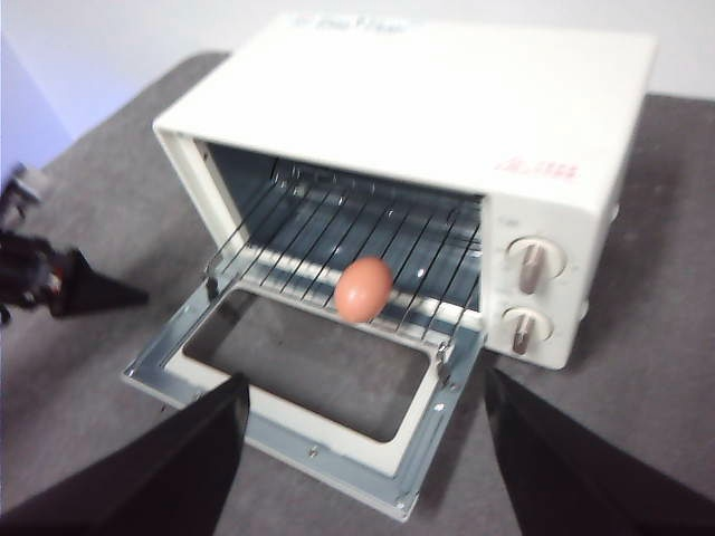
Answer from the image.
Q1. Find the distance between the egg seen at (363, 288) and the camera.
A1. around 405 millimetres

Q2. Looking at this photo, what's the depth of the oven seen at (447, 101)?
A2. around 380 millimetres

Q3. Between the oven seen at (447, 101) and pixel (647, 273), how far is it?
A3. around 276 millimetres

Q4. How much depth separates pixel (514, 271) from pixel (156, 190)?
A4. around 370 millimetres

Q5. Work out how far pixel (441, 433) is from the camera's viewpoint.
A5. around 402 millimetres

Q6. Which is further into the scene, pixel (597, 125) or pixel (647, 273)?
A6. pixel (647, 273)

